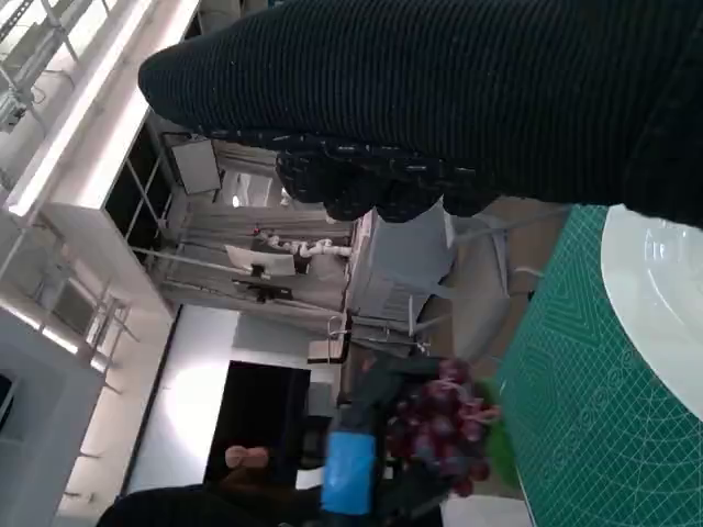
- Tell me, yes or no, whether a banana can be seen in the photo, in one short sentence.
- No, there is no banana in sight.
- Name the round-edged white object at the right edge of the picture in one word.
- Plate
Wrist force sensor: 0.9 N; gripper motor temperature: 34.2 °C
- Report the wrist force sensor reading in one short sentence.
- The wrist force sensor reads 0.9 N.
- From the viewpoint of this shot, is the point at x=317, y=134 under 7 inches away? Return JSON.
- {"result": true}
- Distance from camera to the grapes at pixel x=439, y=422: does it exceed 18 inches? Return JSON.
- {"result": false}
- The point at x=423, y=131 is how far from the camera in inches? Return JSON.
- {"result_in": 3.0}
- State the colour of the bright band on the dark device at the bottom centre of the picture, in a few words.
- Bright blue
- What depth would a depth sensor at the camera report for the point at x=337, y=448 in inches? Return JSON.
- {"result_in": 10.5}
